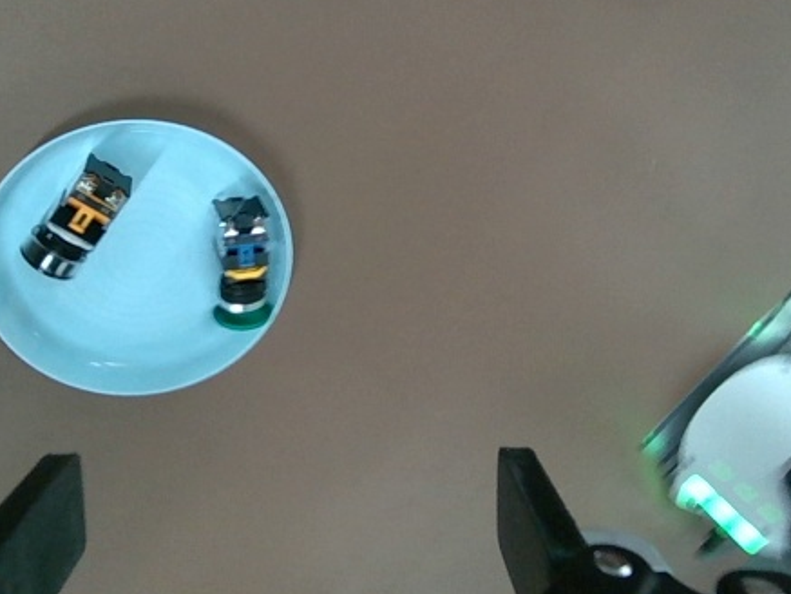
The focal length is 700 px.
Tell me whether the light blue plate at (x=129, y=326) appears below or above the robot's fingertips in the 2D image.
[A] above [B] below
[A]

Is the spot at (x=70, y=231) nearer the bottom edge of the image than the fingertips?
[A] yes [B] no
[B]

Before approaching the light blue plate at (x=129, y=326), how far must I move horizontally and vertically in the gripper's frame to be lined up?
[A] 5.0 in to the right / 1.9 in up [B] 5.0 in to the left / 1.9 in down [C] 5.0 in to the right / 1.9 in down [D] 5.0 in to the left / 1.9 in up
[B]

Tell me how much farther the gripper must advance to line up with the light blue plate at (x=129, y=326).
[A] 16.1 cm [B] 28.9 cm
[B]

